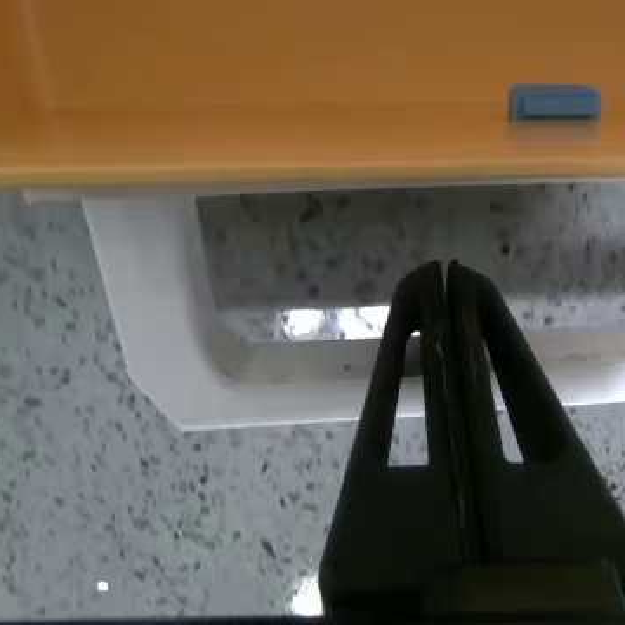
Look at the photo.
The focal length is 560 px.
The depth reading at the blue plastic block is 10.4 cm.
